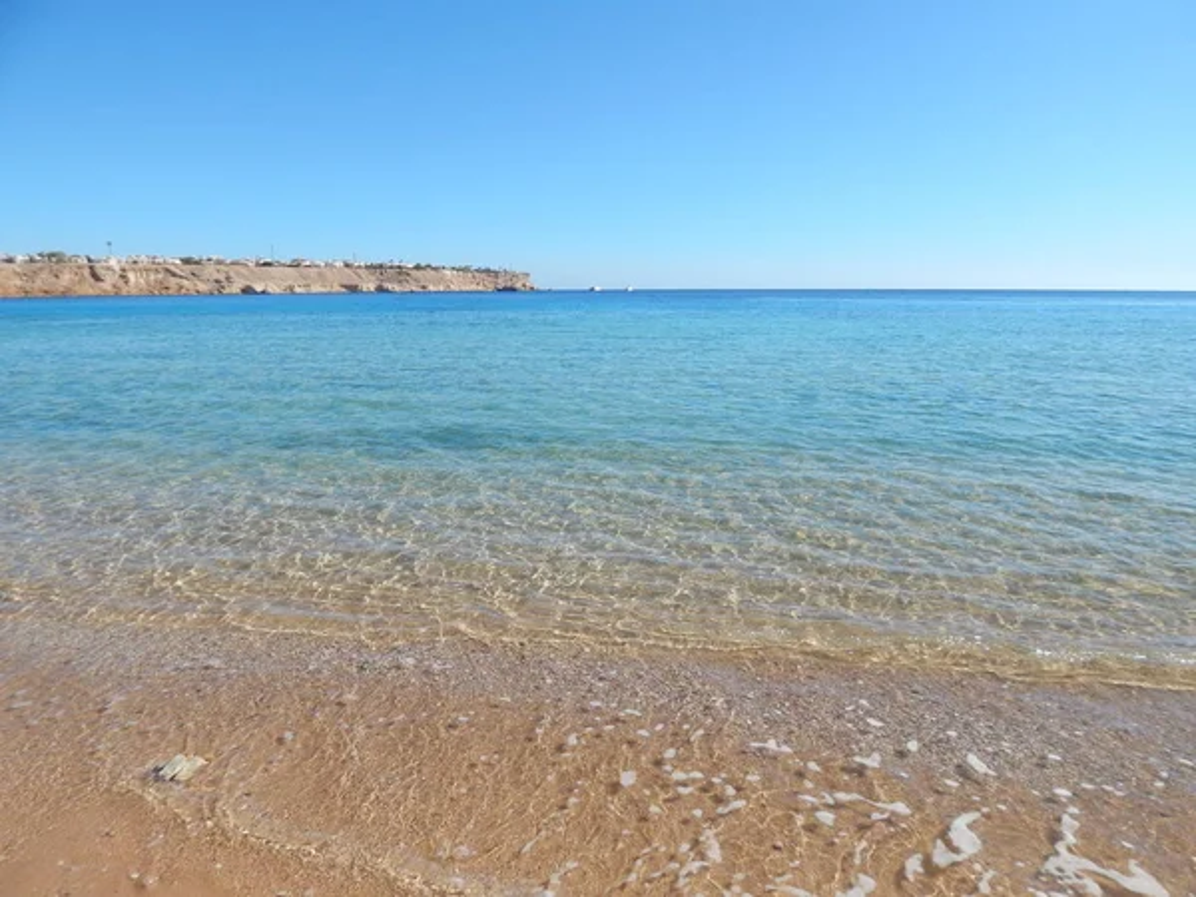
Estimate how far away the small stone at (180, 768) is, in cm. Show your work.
Endpoints: (159, 780), (199, 756)
Physical size ≈ 31.5 cm
Size in the image = √((199 − 159)² + (780 − 756)²) = 47 px
Focal length ≈ 680 px
Distance = focal length × physical size ÷ size in the image = 680 × 31.5 ÷ 47 = 455.7 cm
